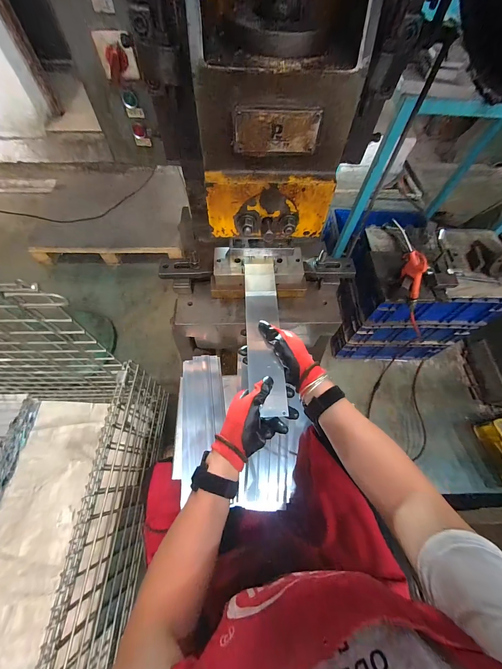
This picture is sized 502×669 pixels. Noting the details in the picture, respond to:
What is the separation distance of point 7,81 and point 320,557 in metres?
2.154

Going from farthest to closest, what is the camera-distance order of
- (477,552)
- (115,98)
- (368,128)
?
1. (115,98)
2. (368,128)
3. (477,552)

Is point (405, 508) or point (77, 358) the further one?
point (77, 358)

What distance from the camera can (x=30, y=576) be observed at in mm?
747

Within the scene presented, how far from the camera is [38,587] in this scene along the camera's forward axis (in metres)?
0.742

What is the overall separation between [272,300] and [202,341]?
0.245 metres

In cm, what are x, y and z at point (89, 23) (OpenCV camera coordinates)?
(-23.6, -45.5, 38.5)

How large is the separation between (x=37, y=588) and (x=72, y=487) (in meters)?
0.244

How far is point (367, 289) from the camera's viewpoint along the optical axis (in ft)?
3.054

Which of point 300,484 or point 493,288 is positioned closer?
point 300,484

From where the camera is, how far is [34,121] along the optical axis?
1.366m

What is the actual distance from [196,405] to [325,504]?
32.7 centimetres

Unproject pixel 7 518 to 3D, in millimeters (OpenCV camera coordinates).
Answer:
(-751, 569, 815)

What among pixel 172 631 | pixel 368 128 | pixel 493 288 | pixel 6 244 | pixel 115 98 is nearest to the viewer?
pixel 172 631

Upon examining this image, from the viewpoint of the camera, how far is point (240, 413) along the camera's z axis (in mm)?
388

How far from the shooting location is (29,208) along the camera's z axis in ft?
5.611

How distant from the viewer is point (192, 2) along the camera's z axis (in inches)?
8.70

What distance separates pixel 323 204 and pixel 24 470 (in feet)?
3.907

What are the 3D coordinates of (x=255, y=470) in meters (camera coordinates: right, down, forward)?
(0.010, 0.272, 0.527)

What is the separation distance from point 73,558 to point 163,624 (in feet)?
1.293

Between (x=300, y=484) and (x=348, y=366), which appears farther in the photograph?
(x=348, y=366)

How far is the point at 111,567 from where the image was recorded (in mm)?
631

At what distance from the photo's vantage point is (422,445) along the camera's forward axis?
1.044 metres
